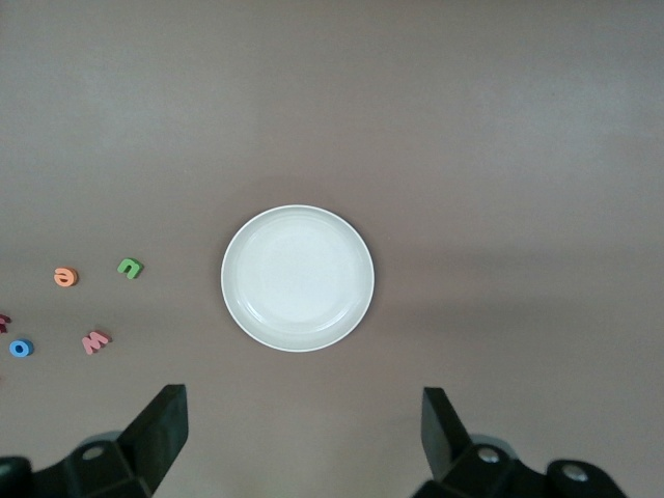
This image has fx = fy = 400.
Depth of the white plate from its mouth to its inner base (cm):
1.8 centimetres
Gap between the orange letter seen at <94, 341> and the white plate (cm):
17.5 centimetres
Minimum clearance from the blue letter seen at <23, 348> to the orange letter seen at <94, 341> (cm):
6.6 centimetres
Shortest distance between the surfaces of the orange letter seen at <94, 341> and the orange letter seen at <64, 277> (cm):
6.8 centimetres
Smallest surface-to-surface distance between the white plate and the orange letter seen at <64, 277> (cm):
19.4 centimetres
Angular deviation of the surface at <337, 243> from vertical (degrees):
71 deg
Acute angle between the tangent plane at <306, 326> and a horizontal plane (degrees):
14 deg
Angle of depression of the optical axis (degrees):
79 deg
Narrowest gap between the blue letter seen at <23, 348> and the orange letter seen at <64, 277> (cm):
9.8 centimetres
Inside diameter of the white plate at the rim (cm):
18.7 centimetres
